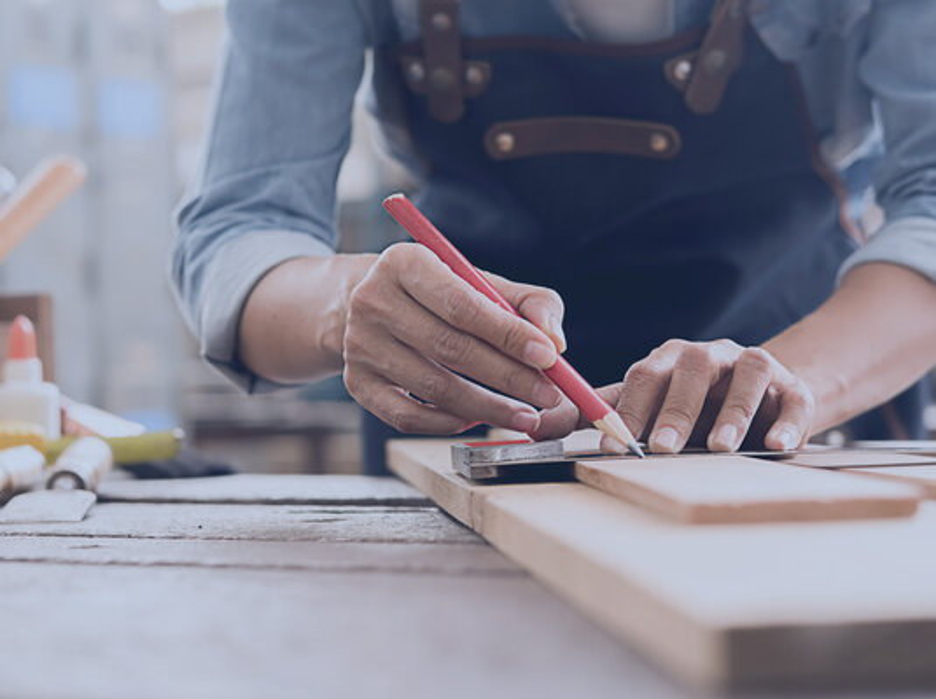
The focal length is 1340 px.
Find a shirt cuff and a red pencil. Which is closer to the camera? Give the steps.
Shirt cuff: pixel (237, 290), depth ≈ 90.3 cm
Red pencil: pixel (481, 285), depth ≈ 73.8 cm
Compare the depths: 73.8 < 90.3
Closer to the camera: red pencil
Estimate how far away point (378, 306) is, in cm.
75.3
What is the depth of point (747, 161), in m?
1.037
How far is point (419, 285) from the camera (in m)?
0.730
